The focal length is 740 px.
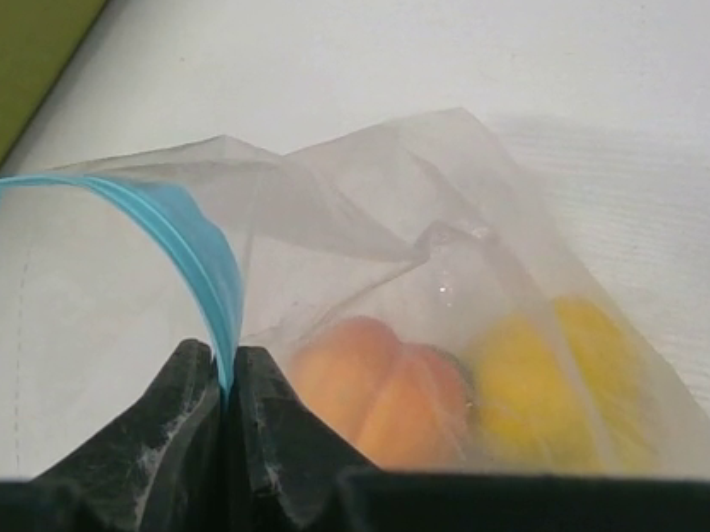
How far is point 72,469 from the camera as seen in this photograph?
8.0cm

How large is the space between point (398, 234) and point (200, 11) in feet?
0.791

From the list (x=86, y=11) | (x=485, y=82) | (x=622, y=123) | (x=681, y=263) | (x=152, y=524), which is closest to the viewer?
(x=152, y=524)

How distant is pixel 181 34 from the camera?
1.636 feet

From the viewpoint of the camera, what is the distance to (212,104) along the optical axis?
0.473m

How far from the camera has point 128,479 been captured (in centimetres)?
7.7

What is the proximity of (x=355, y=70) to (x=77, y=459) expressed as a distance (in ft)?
1.253

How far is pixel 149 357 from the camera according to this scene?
388 millimetres

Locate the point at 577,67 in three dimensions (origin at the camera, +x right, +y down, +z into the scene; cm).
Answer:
(10.9, -10.0, 39.1)

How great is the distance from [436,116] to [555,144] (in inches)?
2.54

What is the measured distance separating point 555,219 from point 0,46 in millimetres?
360

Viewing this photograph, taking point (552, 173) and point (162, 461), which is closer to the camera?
point (162, 461)

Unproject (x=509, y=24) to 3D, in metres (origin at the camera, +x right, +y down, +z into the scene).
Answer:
(0.080, -0.129, 0.411)

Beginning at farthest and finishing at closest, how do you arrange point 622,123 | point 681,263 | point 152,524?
point 622,123 → point 681,263 → point 152,524

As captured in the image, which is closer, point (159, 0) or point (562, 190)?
point (562, 190)

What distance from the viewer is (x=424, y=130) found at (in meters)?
0.408

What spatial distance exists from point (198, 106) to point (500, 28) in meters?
0.192

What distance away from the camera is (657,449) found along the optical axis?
321 millimetres

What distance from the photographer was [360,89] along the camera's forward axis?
435 millimetres

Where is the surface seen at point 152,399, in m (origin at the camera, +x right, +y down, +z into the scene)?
(-0.030, 0.020, 0.106)

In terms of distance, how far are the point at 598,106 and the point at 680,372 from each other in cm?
13.2

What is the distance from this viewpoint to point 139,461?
0.083 meters

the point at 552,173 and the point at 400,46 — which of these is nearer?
the point at 552,173
